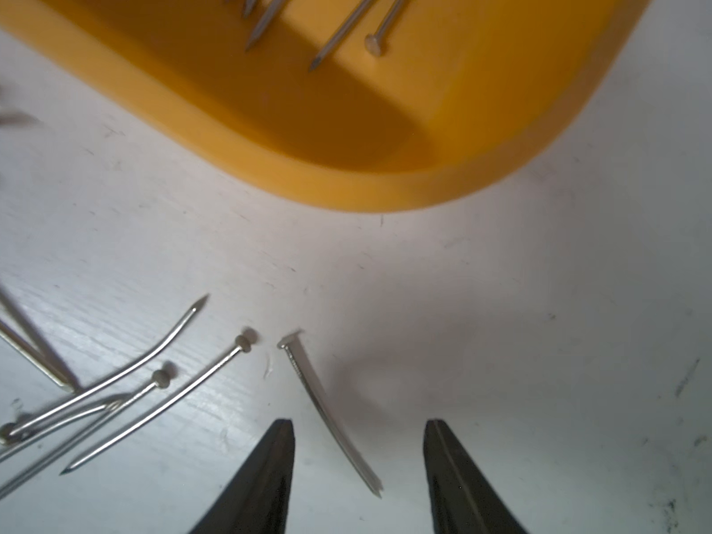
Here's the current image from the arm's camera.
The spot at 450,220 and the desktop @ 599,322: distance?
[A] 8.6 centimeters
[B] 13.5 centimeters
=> [A]
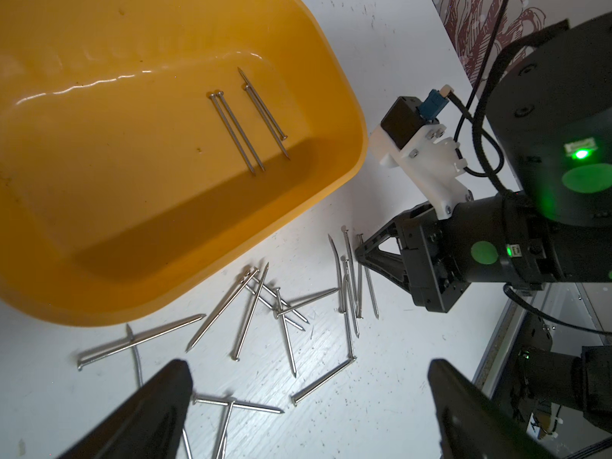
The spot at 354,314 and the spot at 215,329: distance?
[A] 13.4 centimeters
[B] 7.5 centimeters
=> [A]
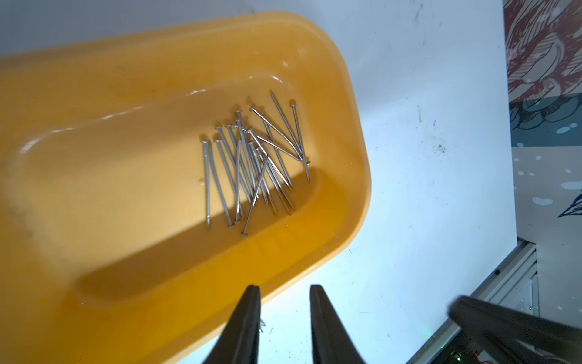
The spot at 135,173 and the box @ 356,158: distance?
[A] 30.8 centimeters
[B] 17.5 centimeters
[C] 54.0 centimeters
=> [B]
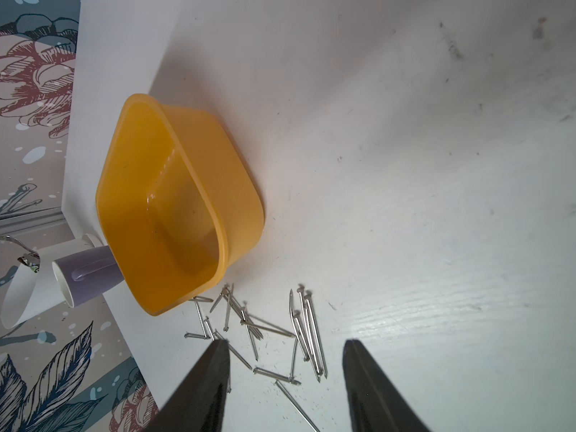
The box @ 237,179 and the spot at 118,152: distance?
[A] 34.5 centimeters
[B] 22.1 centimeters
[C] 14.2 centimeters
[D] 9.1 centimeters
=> [C]
